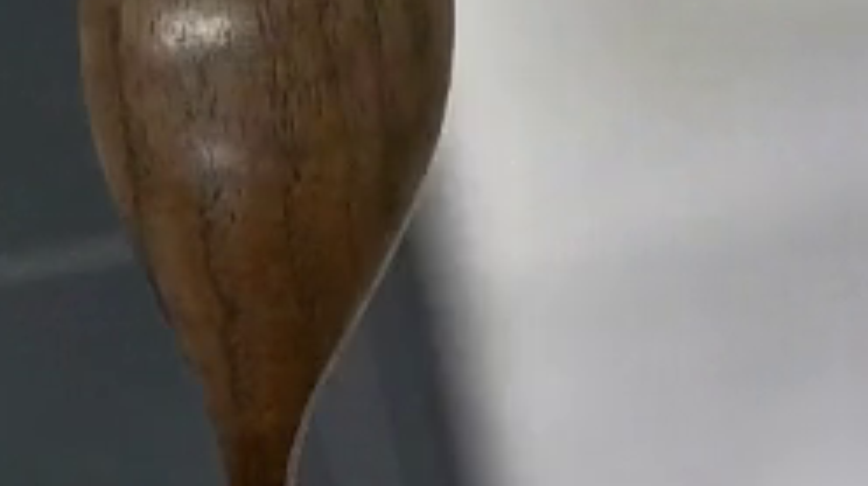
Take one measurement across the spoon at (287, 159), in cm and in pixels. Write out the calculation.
Real size ≈ 3.0 cm
Opposite edges: (99, 159), (428, 159)
Size in pixels = 428 - 99 = 329 px
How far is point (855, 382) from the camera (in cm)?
22.4
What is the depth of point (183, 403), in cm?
24.2
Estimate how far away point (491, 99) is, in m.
0.221
